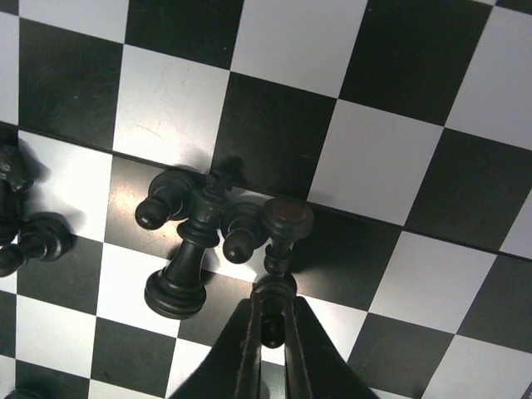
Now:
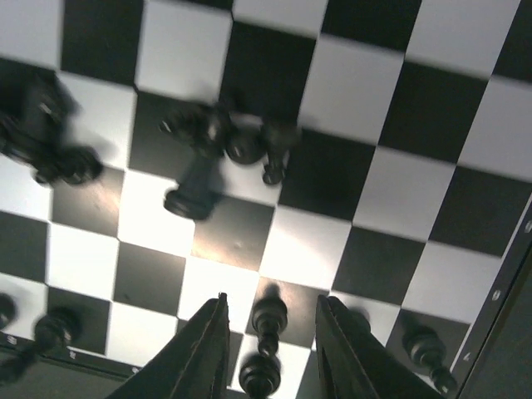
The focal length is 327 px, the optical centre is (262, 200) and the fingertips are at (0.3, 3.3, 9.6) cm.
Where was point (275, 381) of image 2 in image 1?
out of view
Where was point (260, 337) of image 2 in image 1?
out of view
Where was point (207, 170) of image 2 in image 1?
[197, 259]
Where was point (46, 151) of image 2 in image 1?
[8, 224]
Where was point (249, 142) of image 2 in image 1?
[247, 235]
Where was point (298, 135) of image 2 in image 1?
[307, 223]
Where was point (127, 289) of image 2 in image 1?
[107, 368]
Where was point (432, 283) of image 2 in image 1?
[461, 375]
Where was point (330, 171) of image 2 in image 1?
[345, 255]
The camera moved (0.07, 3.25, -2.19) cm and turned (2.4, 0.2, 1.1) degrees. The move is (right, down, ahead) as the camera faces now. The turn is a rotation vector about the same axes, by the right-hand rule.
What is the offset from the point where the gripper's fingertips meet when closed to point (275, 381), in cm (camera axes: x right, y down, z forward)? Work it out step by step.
Same point in image 1: out of view, so can't triangulate
Depth ~ 14.7 cm
Right of the camera ~ 0.6 cm
Down from the camera ~ 8.3 cm
Offset = (right, down, depth) - fingertips = (0.6, 8.3, 14.7) - (0.3, 3.3, 9.6) = (0.3, 5.0, 5.1) cm
Is that point where the fingertips would close? no
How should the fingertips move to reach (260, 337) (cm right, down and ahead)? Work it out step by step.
Same point in image 1: out of view, so can't triangulate
Depth ~ 13.4 cm
Right of the camera = (x - centre x) * depth / focal length = (260 - 262) * 13.4 / 327 = -0.1 cm
Down from the camera = (y - centre y) * depth / focal length = (337 - 200) * 13.4 / 327 = 5.6 cm
Offset = (right, down, depth) - fingertips = (-0.1, 5.6, 13.4) - (0.3, 3.3, 9.6) = (-0.4, 2.3, 3.8) cm
Is that point where the fingertips would close? no
